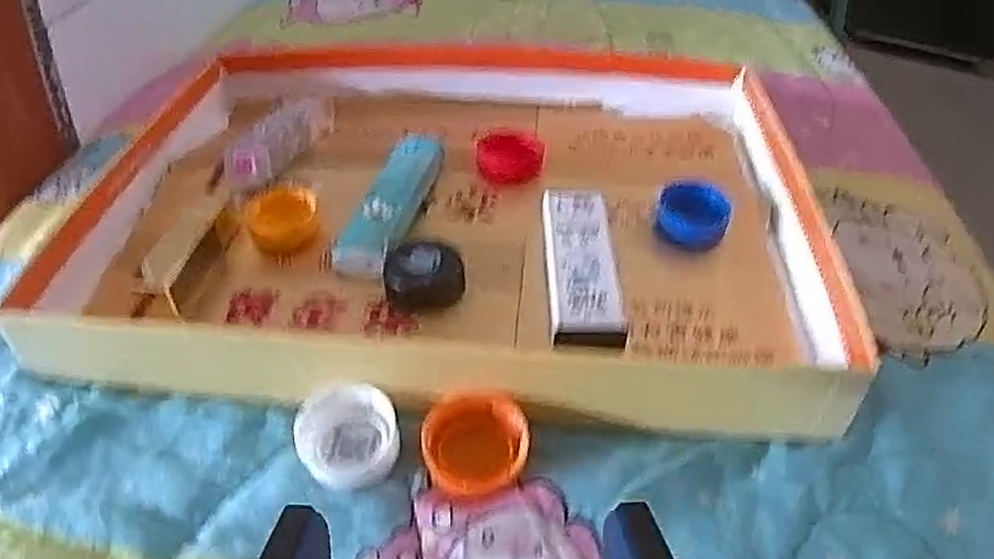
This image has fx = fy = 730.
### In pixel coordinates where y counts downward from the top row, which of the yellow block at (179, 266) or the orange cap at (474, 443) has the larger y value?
the orange cap

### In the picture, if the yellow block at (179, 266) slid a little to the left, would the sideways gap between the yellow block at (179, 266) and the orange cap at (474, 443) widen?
yes

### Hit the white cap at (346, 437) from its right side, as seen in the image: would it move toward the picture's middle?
no

